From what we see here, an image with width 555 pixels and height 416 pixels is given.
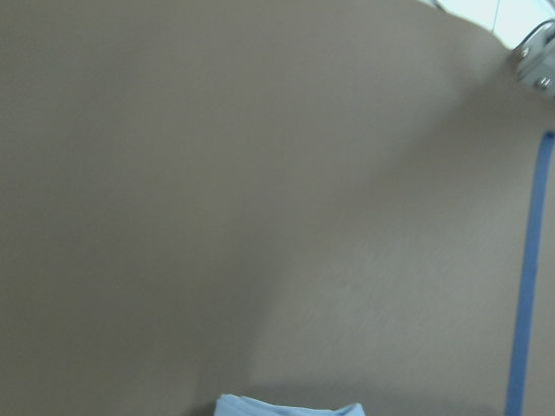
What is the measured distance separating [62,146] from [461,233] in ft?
0.721

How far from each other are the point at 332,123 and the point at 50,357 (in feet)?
0.619

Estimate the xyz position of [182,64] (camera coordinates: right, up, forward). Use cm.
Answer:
(-5.3, 8.0, 26.3)

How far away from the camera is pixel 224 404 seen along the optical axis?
0.643 feet

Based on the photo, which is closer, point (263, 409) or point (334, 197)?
point (263, 409)

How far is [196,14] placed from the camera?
279mm

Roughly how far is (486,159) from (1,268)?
27.6 centimetres

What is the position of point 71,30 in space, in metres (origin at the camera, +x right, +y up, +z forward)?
(-0.109, 0.094, 0.250)

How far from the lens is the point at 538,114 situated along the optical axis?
0.331 metres

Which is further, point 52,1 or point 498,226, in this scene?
point 498,226

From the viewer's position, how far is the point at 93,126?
23.3 centimetres

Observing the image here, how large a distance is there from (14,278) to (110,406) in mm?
67

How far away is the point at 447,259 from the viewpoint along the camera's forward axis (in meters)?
0.266

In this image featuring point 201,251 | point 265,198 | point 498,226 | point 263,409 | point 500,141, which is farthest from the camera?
point 500,141

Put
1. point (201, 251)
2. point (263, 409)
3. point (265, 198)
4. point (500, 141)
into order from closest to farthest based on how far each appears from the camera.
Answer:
1. point (263, 409)
2. point (201, 251)
3. point (265, 198)
4. point (500, 141)

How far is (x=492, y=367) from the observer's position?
24.7 cm

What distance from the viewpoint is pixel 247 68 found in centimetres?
27.5

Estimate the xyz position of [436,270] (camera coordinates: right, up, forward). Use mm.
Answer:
(87, -34, 260)

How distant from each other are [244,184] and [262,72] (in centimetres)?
7.4

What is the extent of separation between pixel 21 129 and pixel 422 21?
0.266m

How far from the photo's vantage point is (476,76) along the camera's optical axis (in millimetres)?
329

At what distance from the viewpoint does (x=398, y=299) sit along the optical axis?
24.6 centimetres

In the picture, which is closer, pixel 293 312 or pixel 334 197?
pixel 293 312
